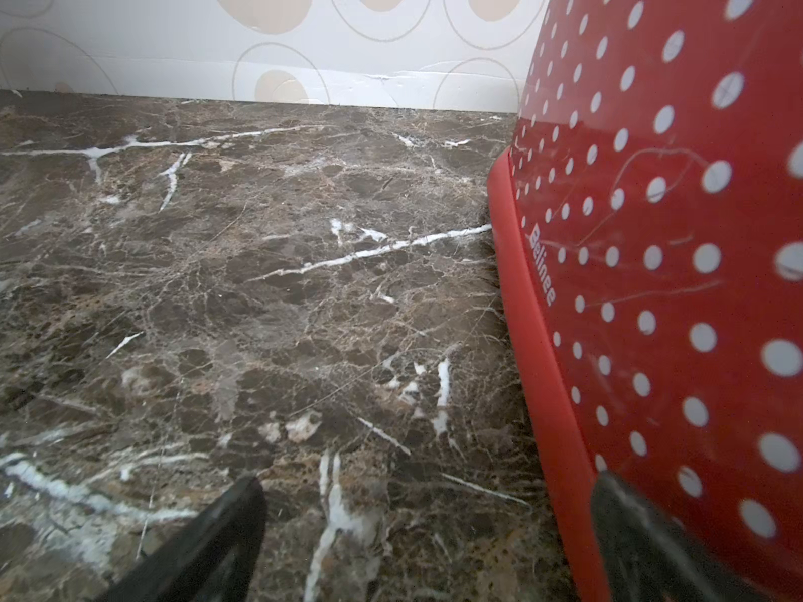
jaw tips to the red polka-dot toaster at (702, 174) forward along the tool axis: 21 millimetres
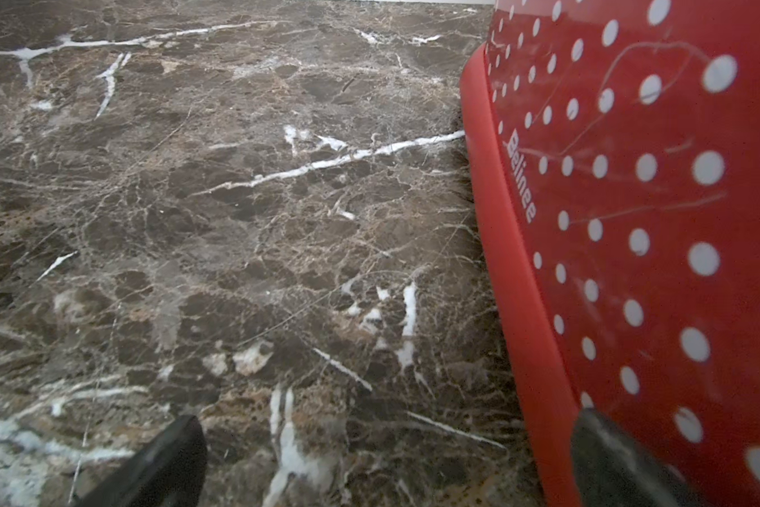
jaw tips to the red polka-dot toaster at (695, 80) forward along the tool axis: 20 millimetres
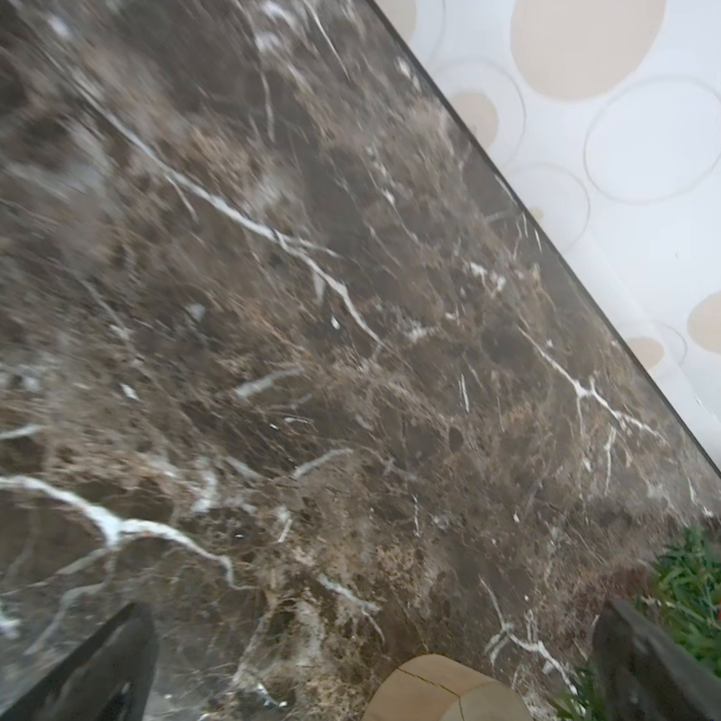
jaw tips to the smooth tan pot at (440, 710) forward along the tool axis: 69 millimetres
